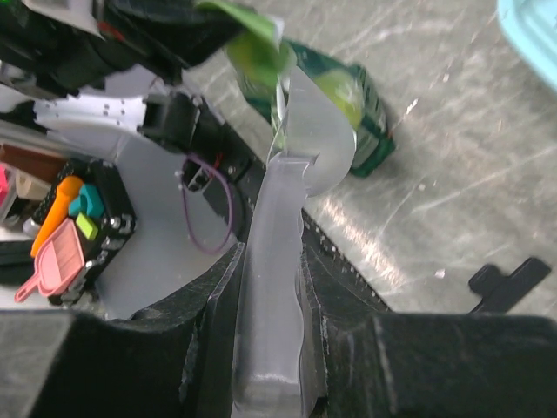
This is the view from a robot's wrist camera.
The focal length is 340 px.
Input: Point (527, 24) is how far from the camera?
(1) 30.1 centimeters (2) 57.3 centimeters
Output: 1
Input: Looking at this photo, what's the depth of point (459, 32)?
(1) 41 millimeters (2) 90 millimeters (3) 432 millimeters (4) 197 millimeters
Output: 3
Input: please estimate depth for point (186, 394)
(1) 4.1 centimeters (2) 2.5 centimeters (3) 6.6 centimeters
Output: 3
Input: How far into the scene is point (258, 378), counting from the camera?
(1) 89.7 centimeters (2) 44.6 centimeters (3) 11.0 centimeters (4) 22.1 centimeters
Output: 3
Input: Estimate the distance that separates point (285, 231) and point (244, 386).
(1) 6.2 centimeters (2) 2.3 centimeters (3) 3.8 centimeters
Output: 1
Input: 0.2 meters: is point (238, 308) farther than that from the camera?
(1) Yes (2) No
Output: 2
